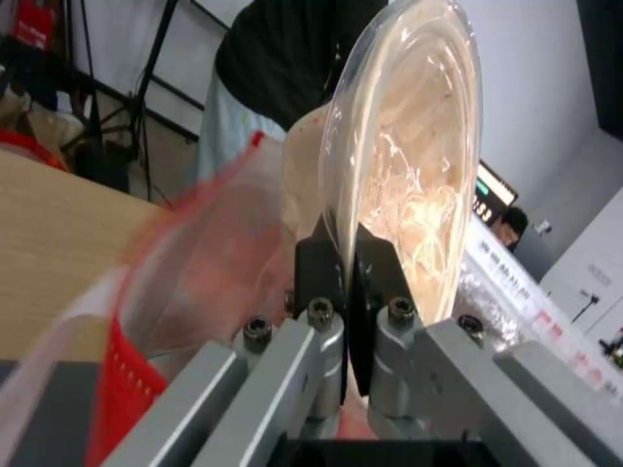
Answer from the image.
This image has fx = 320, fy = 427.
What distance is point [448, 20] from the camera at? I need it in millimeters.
146 millimeters

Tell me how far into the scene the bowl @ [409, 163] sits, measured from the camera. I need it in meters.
0.180 meters

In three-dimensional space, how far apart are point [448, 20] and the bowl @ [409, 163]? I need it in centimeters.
5.6 centimeters

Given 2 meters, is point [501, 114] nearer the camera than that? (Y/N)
N

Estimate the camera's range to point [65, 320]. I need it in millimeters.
342 millimeters

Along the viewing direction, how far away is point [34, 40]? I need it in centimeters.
176.4 centimeters

